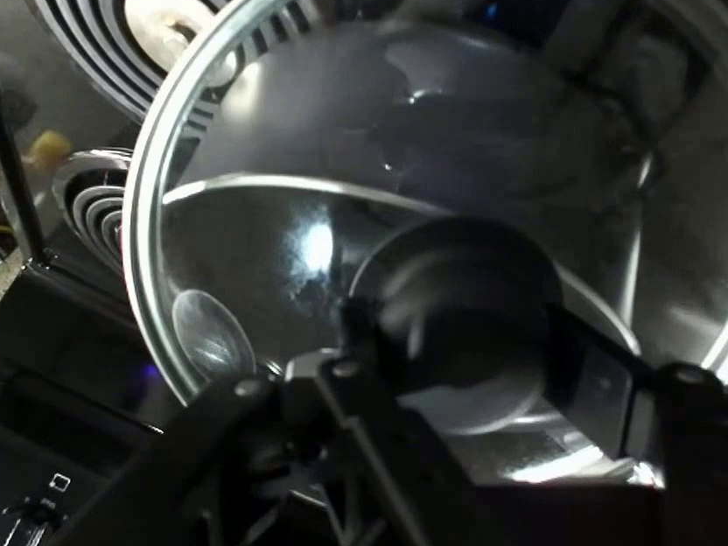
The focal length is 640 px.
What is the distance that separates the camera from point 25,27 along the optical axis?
0.329 meters

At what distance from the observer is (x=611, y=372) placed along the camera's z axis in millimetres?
132

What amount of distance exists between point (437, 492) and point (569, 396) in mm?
76

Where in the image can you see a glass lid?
[267,247]

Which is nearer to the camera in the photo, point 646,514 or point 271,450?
point 646,514

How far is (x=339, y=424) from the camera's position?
10.4 cm

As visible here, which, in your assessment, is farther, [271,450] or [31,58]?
[31,58]

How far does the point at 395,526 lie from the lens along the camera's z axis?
8.1 cm

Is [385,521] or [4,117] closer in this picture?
[385,521]

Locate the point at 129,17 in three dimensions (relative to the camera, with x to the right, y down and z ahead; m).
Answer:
(-0.102, -0.111, 0.276)

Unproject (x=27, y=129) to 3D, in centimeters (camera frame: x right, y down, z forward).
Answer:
(-22.6, -9.6, 42.2)

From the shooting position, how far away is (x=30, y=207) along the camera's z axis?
0.528 m

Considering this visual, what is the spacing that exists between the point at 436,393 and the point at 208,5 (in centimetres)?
19.3

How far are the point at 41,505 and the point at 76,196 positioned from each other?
0.930 ft

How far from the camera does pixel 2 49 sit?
0.355m

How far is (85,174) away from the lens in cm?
43.1

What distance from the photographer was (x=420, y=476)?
3.48 inches

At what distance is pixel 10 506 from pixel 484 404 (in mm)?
544
